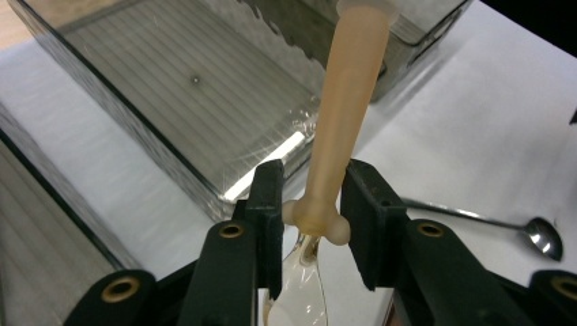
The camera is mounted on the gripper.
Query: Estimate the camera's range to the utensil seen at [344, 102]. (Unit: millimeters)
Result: 82
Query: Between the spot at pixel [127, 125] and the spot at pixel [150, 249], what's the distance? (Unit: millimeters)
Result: 90
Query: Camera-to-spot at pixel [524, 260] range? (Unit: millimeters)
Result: 246
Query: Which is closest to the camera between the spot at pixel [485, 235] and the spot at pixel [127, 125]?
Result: spot at pixel [127, 125]
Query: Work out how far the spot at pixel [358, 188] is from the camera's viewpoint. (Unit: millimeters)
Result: 82
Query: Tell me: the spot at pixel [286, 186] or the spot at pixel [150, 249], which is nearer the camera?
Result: spot at pixel [150, 249]
